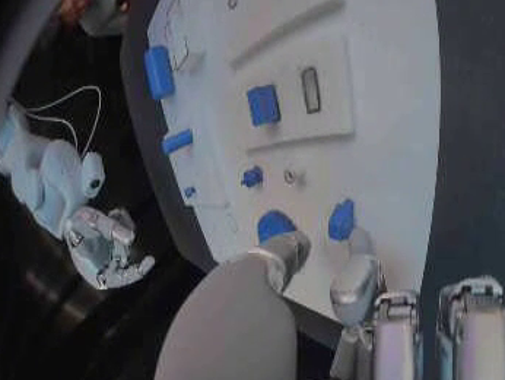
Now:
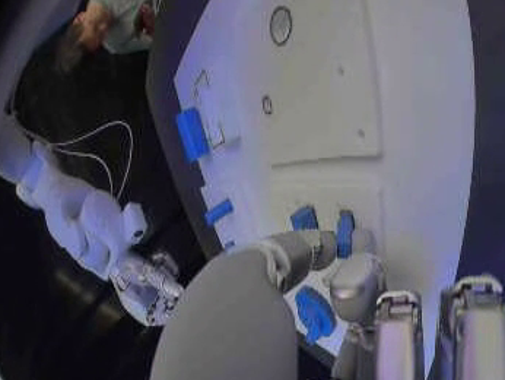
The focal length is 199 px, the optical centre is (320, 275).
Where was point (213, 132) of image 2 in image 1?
[179, 51]
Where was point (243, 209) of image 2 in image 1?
[202, 136]
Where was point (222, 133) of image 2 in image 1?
[187, 46]
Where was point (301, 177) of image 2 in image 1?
[261, 63]
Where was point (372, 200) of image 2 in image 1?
[336, 54]
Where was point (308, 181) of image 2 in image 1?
[269, 63]
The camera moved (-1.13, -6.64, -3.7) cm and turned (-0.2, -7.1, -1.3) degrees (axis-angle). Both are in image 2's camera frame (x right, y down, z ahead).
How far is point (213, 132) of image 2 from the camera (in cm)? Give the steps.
Match in image 1: (179, 51)
Lens distortion: too large to triangulate
Depth ≈ 17.6 cm
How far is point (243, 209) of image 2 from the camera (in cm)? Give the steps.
Match in image 1: (202, 136)
Lens distortion: too large to triangulate
Depth ≈ 24.2 cm
